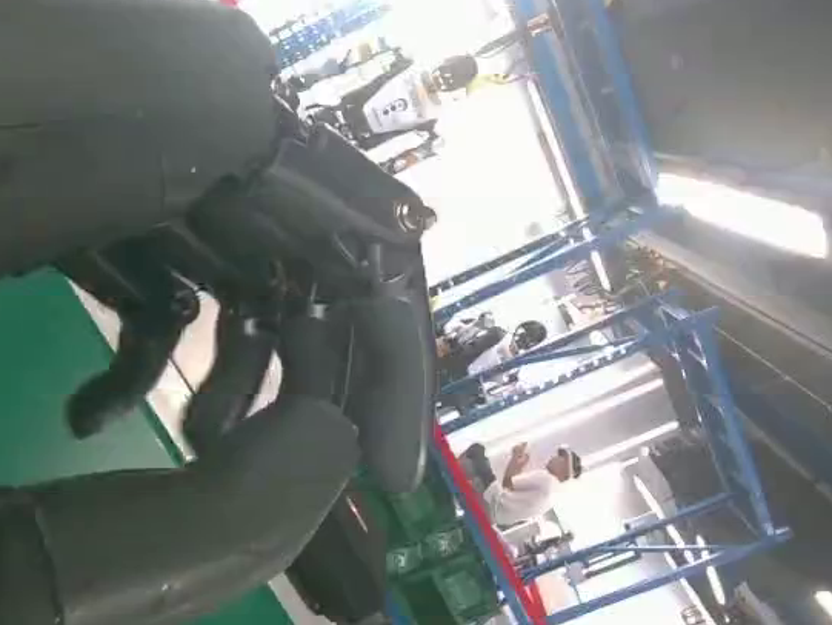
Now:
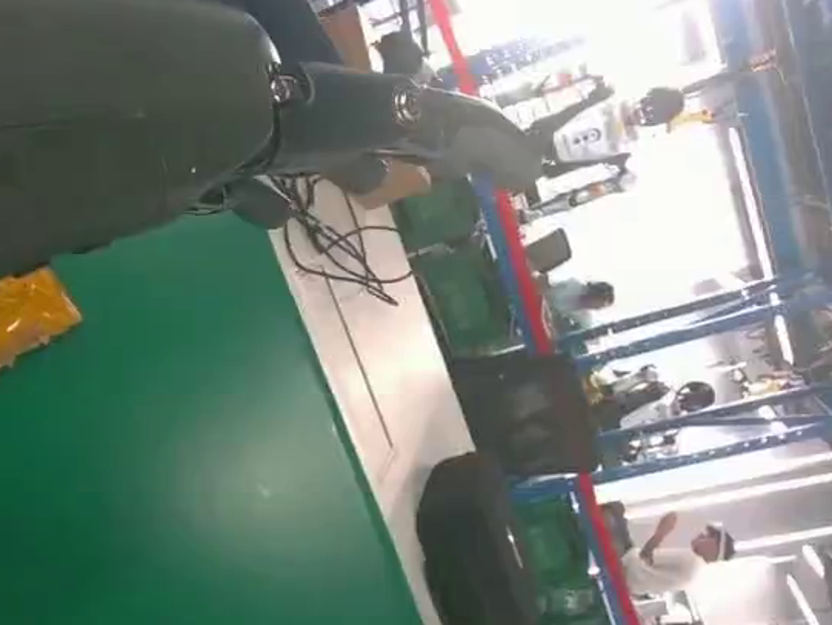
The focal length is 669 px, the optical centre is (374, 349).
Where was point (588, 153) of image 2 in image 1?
[397, 122]
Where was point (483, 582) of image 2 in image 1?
[331, 552]
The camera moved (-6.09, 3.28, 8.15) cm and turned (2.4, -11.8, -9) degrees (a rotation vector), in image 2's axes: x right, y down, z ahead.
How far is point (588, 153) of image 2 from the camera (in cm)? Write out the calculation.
In image 1: (397, 122)
Lens distortion: small
With the camera's turn undone = (397, 122) rotated by (-2.4, 11.8, 9) degrees = (570, 163)
Parallax in x = 570 − 588 = -18 px
Pixels from centre = 570 − 374 = 196 px
Depth = (focal length × move right − pixels from centre × move ahead) ÷ parallax = (669 × (-6.09) − 196 × 8.15) ÷ (-18) = (-4074.21 − 1597.4) ÷ (-18) = -5671.61 ÷ (-18) = 315.1 cm
